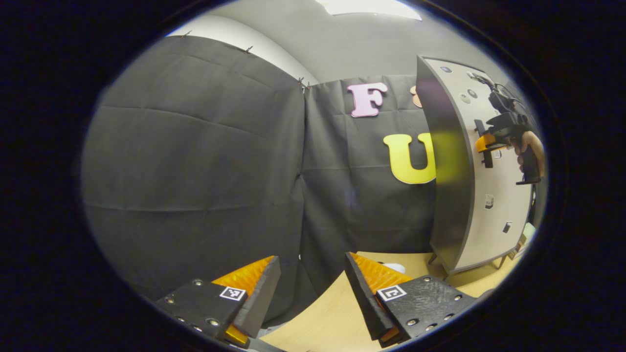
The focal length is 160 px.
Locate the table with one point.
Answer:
[323,318]

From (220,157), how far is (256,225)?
38.4 cm

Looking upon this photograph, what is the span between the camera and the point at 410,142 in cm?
76.7

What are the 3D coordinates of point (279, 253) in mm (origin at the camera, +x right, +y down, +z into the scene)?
(-179, 470, 757)

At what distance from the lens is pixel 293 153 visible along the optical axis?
95.9 cm

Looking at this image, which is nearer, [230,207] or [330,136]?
[230,207]

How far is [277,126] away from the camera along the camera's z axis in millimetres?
861

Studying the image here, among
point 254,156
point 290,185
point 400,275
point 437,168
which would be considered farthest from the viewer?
point 290,185

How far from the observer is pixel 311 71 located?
2.188 metres

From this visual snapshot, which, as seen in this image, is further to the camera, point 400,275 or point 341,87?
point 341,87

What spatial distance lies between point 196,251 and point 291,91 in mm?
1258

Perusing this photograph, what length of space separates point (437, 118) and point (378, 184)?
529 mm

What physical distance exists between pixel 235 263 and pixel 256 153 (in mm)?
599

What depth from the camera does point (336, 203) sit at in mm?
942

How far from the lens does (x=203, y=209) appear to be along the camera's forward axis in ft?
1.543

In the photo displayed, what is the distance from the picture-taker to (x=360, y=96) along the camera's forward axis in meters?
0.940

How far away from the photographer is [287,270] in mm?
777

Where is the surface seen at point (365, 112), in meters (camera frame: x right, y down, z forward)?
(0.358, -0.502, 0.917)
